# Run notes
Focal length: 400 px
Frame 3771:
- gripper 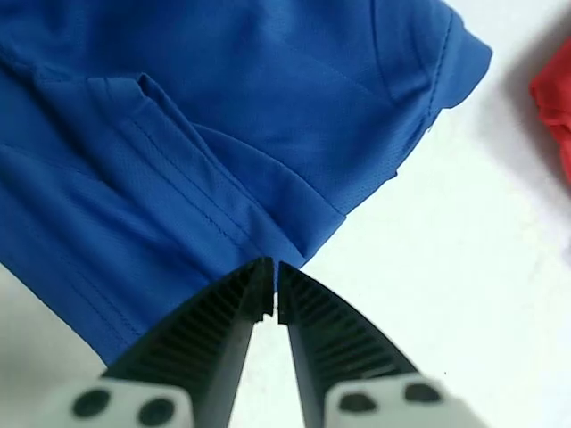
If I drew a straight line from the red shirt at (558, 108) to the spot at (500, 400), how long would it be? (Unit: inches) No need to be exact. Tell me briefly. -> 6 inches or so.
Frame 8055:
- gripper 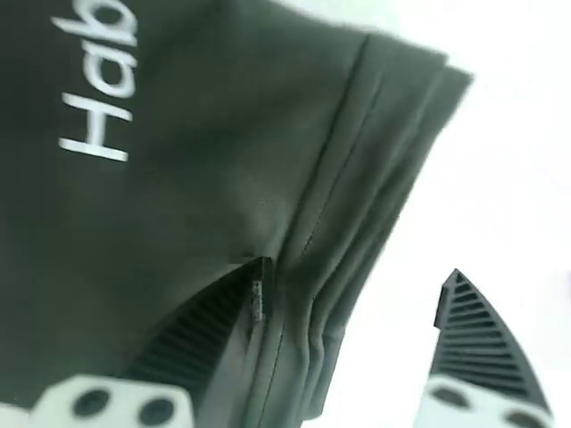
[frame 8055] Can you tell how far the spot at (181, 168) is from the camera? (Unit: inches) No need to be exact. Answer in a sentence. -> The camera is 5 inches from the spot at (181, 168).
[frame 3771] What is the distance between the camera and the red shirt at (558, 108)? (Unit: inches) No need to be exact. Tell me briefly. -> Roughly 7 inches from the viewpoint.
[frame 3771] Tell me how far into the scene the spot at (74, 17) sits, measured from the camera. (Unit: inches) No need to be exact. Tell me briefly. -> Estimated at 7 inches.
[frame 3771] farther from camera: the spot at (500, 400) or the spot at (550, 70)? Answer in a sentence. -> The spot at (500, 400) sits farther back.
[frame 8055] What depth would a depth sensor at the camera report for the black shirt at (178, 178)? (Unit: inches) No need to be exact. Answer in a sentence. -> The depth is 5 inches.
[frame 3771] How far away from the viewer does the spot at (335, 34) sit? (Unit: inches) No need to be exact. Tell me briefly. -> 7 inches, roughly.
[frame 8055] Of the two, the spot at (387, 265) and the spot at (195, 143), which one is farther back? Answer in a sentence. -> The spot at (387, 265) is the farther one.
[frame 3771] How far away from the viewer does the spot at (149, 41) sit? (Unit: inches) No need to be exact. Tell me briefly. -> Depth: 7 inches.
